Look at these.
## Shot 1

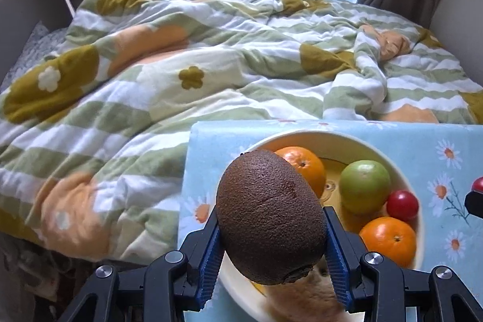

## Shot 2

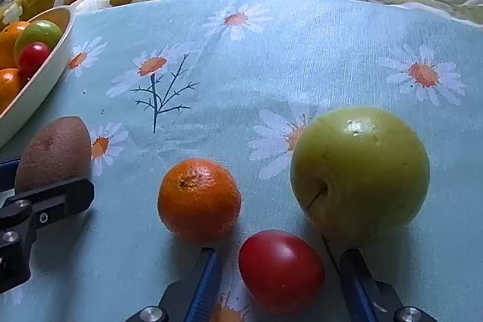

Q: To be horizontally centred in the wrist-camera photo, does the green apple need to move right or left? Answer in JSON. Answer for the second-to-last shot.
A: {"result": "left"}
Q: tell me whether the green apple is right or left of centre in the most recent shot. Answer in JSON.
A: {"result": "right"}
